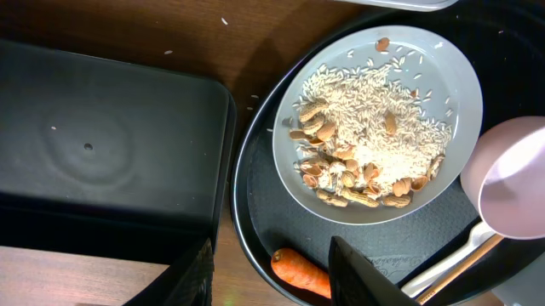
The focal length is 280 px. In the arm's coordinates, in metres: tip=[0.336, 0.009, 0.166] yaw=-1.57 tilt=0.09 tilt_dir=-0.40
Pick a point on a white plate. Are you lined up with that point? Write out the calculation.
White plate: pixel (449, 76)
Where the gripper would land: (266, 124)
Gap right in the picture: about 0.158 m
Gap up in the picture: about 0.043 m
Picture right, in the arm's axes = (cos(yaw), sin(yaw)) = (cos(-1.57), sin(-1.57)) = (0.001, -1.000)
Picture up, in the arm's axes = (-sin(yaw), cos(yaw)) = (1.000, 0.001)
Move = gap right * picture right + gap up * picture up = 0.158 * (0.001, -1.000) + 0.043 * (1.000, 0.001) = (0.043, -0.158) m
Target = tip + move = (0.336, 0.009) + (0.043, -0.158) = (0.379, -0.149) m
Distance to move = sqrt(0.043^2 + (-0.158)^2) = 0.164 m
Lined up (within 0.02 m)? 0.164 >= 0.02, so no
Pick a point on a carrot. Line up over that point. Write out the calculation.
Carrot: pixel (294, 269)
Where the gripper would land: (266, 124)
Gap right in the picture: about 0.030 m
Gap up in the picture: about -0.157 m
Picture right, in the arm's axes = (cos(yaw), sin(yaw)) = (cos(-1.57), sin(-1.57)) = (0.001, -1.000)
Picture up, in the arm's axes = (-sin(yaw), cos(yaw)) = (1.000, 0.001)
Move = gap right * picture right + gap up * picture up = 0.030 * (0.001, -1.000) + (-0.157) * (1.000, 0.001) = (-0.157, -0.030) m
Target = tip + move = (0.336, 0.009) + (-0.157, -0.030) = (0.179, -0.021) m
Distance to move = sqrt((-0.157)^2 + (-0.030)^2) = 0.160 m
Already lined up (within 0.02 m)? 0.160 >= 0.02, so no
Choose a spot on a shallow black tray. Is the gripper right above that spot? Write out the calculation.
Shallow black tray: pixel (116, 137)
Where the gripper would land: (266, 124)
Gap right in the picture: about -0.142 m
Gap up in the picture: about -0.017 m
Picture right, in the arm's axes = (cos(yaw), sin(yaw)) = (cos(-1.57), sin(-1.57)) = (0.001, -1.000)
Picture up, in the arm's axes = (-sin(yaw), cos(yaw)) = (1.000, 0.001)
Move = gap right * picture right + gap up * picture up = -0.142 * (0.001, -1.000) + (-0.017) * (1.000, 0.001) = (-0.017, 0.142) m
Target = tip + move = (0.336, 0.009) + (-0.017, 0.142) = (0.319, 0.151) m
Distance to move = sqrt((-0.017)^2 + 0.142^2) = 0.143 m
Lined up (within 0.02 m)? 0.143 >= 0.02, so no
